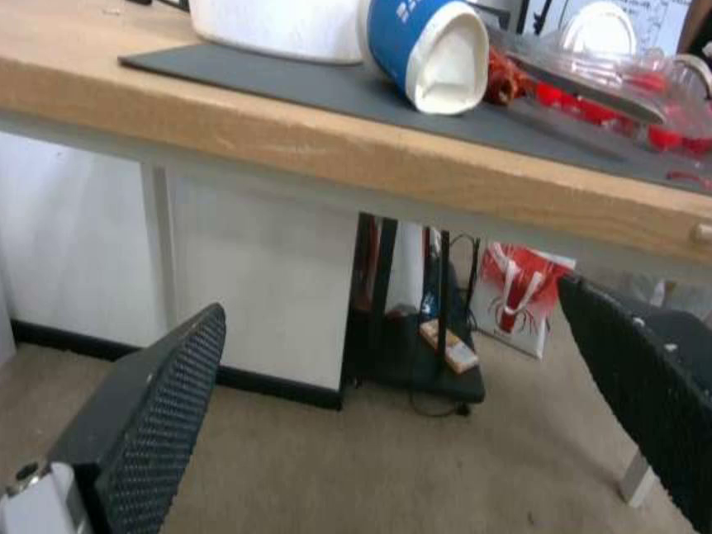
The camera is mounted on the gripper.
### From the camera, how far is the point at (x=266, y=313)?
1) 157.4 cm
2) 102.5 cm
2

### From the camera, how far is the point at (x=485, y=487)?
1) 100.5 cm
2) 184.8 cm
1

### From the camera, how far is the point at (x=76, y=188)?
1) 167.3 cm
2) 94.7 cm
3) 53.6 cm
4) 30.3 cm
2

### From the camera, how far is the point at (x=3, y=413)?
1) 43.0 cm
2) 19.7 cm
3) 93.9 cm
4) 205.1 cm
3

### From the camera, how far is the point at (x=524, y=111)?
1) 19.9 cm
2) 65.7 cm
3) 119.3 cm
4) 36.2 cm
4

